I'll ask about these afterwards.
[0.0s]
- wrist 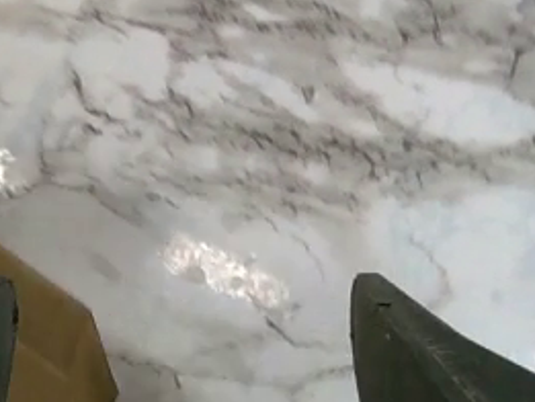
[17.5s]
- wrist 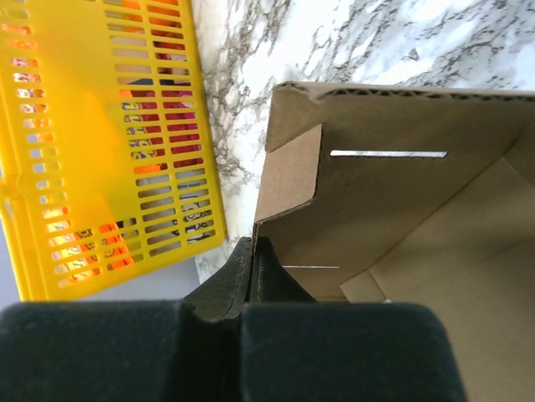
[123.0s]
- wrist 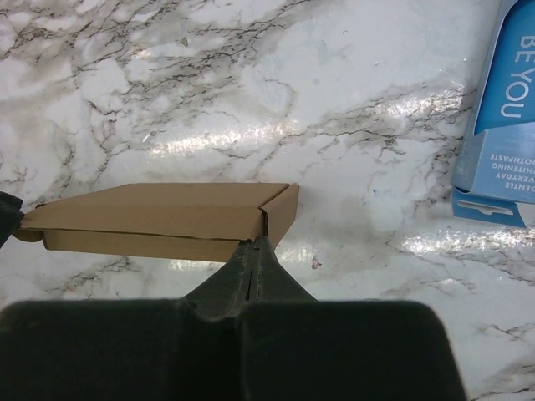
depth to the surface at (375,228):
22 centimetres
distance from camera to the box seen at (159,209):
16 centimetres
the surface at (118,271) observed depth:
27 centimetres
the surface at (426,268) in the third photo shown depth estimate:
21 centimetres
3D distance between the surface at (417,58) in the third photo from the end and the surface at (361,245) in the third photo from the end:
7 centimetres
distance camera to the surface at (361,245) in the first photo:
29 centimetres
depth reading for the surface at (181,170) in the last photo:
25 centimetres
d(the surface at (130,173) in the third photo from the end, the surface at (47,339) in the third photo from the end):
12 centimetres
